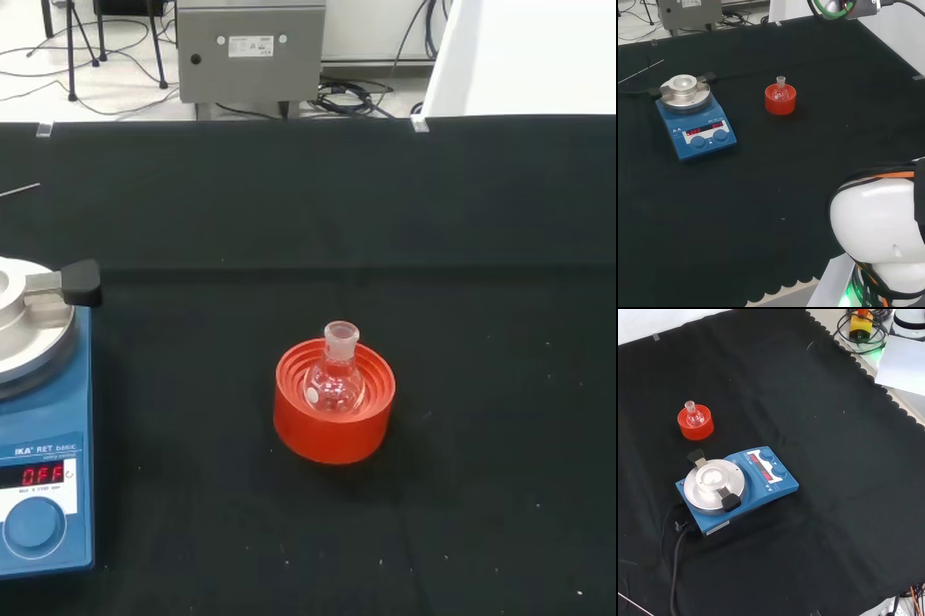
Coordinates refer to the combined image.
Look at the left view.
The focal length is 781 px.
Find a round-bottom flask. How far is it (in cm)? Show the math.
Location: (335, 380)
Endpoints: (334, 321), (334, 411)
Span in pixels = 411 - 321 = 90 px
Physical span ≈ 7.1 cm
Distance = focal length · physical span / span in pixels = 781 · 7.1 / 90 = 61.6 cm
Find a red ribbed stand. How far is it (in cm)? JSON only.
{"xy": [332, 442], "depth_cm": 60.5}
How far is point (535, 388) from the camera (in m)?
0.69
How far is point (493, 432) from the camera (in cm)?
64.7
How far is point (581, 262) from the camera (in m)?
0.82
